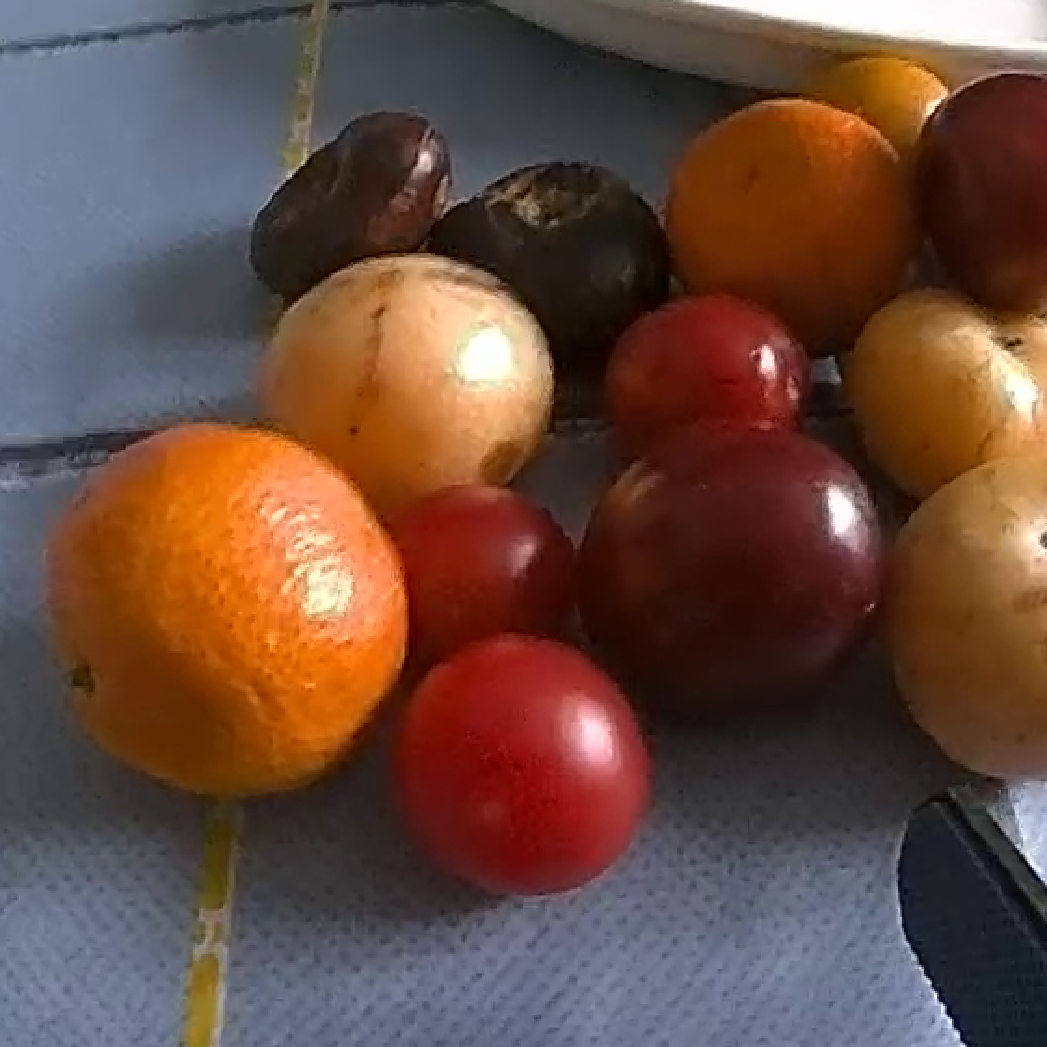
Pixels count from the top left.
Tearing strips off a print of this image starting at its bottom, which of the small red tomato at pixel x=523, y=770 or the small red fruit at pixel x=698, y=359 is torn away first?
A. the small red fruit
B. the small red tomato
B
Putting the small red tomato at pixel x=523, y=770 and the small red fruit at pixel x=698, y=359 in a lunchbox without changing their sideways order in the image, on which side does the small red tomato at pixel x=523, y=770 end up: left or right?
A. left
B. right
A
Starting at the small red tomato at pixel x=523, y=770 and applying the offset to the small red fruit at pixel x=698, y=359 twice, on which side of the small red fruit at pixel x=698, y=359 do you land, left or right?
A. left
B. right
B
